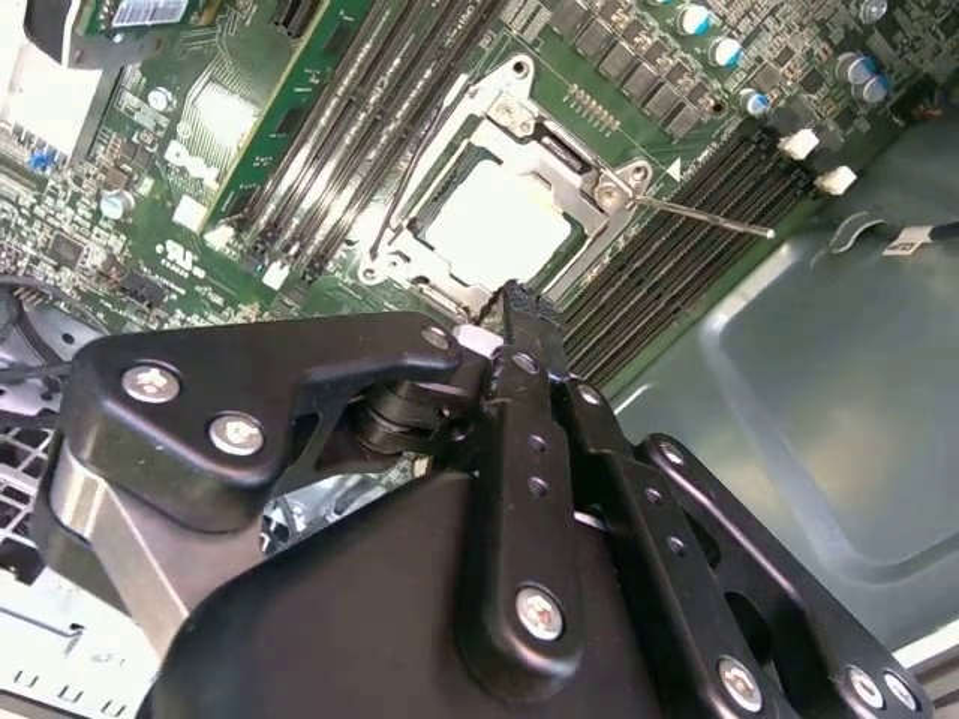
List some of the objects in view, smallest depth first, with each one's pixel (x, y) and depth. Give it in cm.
1. black cable: [947, 231], 17.2 cm
2. green RAM module: [322, 48], 17.6 cm
3. green motherboard: [274, 159], 20.4 cm
4. black cable: [54, 292], 24.4 cm
5. black cable: [48, 355], 25.1 cm

